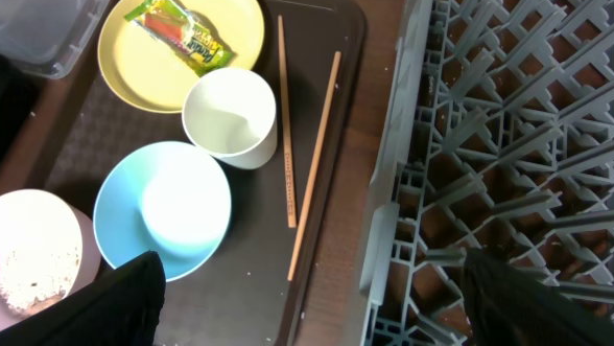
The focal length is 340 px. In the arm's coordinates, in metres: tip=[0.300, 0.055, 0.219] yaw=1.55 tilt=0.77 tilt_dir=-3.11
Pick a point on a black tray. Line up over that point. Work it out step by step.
Black tray: pixel (233, 304)
Spot straight below the gripper: (319, 277)
Gap right in the picture: about -0.079 m
Gap up in the picture: about -0.024 m
Picture right, in the arm's axes = (cos(yaw), sin(yaw)) = (cos(1.55), sin(1.55)) = (0.021, 1.000)
Picture up, in the arm's axes = (-sin(yaw), cos(yaw)) = (-1.000, 0.021)
Move = gap right * picture right + gap up * picture up = -0.079 * (0.021, 1.000) + (-0.024) * (-1.000, 0.021) = (0.022, -0.080) m
New position = tip + move = (0.300, 0.055) + (0.022, -0.080) = (0.322, -0.025) m
Distance to move = sqrt(0.022^2 + (-0.080)^2) = 0.083 m
Lined up to begin with (within 0.02 m)? 0.083 >= 0.02, so no
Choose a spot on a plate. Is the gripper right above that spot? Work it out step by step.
Plate: pixel (149, 78)
Spot straight below the gripper: (319, 277)
Gap right in the picture: about -0.187 m
Gap up in the picture: about 0.208 m
Picture right, in the arm's axes = (cos(yaw), sin(yaw)) = (cos(1.55), sin(1.55)) = (0.021, 1.000)
Picture up, in the arm's axes = (-sin(yaw), cos(yaw)) = (-1.000, 0.021)
Move = gap right * picture right + gap up * picture up = -0.187 * (0.021, 1.000) + 0.208 * (-1.000, 0.021) = (-0.212, -0.183) m
New position = tip + move = (0.300, 0.055) + (-0.212, -0.183) = (0.088, -0.128) m
Distance to move = sqrt((-0.212)^2 + (-0.183)^2) = 0.280 m
Lined up (within 0.02 m)? 0.280 >= 0.02, so no
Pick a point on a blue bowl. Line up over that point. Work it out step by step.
Blue bowl: pixel (161, 211)
Spot straight below the gripper: (319, 277)
Gap right in the picture: about -0.155 m
Gap up in the picture: about 0.061 m
Picture right, in the arm's axes = (cos(yaw), sin(yaw)) = (cos(1.55), sin(1.55)) = (0.021, 1.000)
Picture up, in the arm's axes = (-sin(yaw), cos(yaw)) = (-1.000, 0.021)
Move = gap right * picture right + gap up * picture up = -0.155 * (0.021, 1.000) + 0.061 * (-1.000, 0.021) = (-0.064, -0.154) m
New position = tip + move = (0.300, 0.055) + (-0.064, -0.154) = (0.236, -0.099) m
Distance to move = sqrt((-0.064)^2 + (-0.154)^2) = 0.167 m
Lined up to begin with (within 0.02 m)? 0.167 >= 0.02, so no
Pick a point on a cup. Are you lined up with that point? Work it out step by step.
Cup: pixel (229, 111)
Spot straight below the gripper: (319, 277)
Gap right in the picture: about -0.086 m
Gap up in the picture: about 0.153 m
Picture right, in the arm's axes = (cos(yaw), sin(yaw)) = (cos(1.55), sin(1.55)) = (0.021, 1.000)
Picture up, in the arm's axes = (-sin(yaw), cos(yaw)) = (-1.000, 0.021)
Move = gap right * picture right + gap up * picture up = -0.086 * (0.021, 1.000) + 0.153 * (-1.000, 0.021) = (-0.155, -0.083) m
New position = tip + move = (0.300, 0.055) + (-0.155, -0.083) = (0.145, -0.028) m
Distance to move = sqrt((-0.155)^2 + (-0.083)^2) = 0.176 m
Lined up (within 0.02 m)? 0.176 >= 0.02, so no
